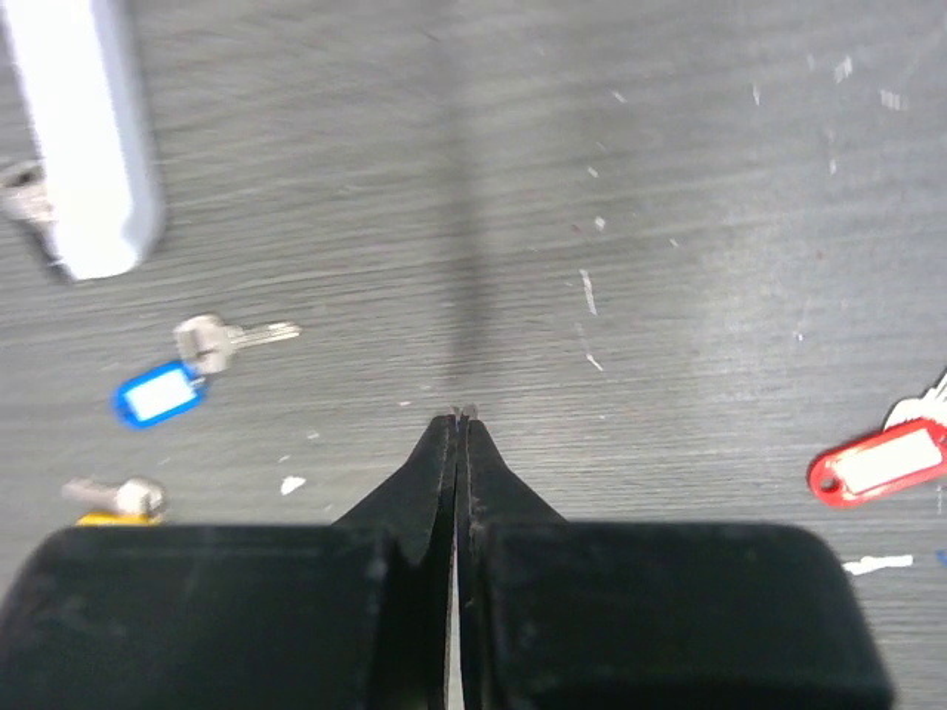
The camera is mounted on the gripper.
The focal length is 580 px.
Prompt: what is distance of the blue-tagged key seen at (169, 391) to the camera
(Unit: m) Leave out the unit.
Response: 0.25

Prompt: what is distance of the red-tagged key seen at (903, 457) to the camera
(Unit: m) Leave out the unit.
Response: 0.20

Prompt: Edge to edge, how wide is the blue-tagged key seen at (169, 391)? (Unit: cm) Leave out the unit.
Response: 2

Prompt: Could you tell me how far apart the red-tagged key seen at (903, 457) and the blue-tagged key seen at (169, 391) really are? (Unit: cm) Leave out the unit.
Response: 29

